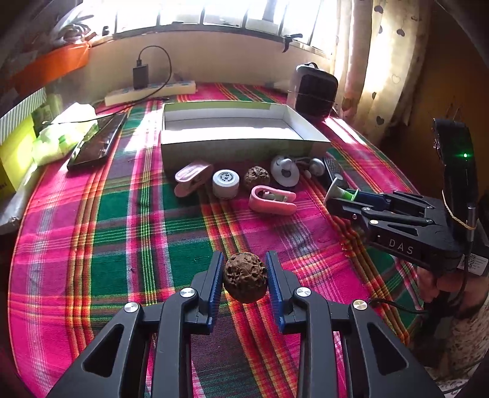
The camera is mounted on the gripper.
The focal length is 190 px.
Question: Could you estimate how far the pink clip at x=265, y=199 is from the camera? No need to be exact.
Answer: 18 cm, roughly.

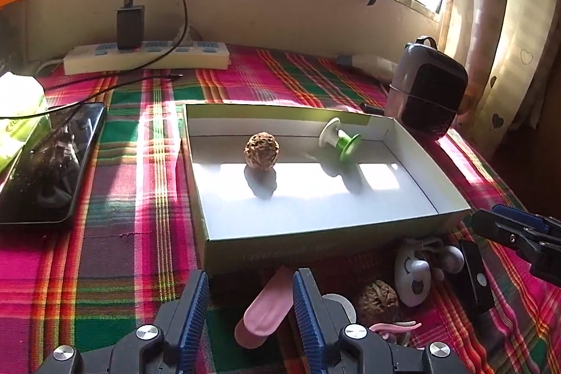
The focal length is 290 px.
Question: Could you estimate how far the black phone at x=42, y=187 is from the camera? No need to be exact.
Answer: 18 cm, roughly.

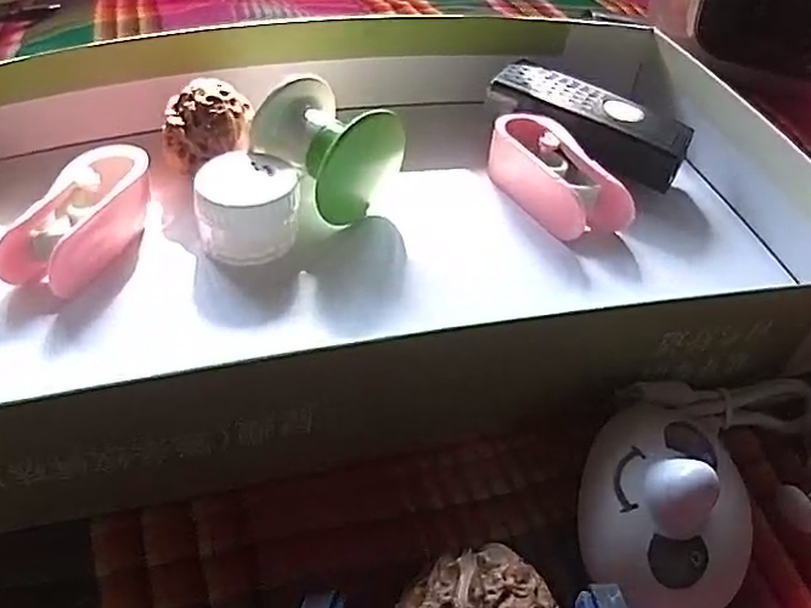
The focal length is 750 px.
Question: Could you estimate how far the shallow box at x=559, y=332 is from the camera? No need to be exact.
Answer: 14 cm, roughly.

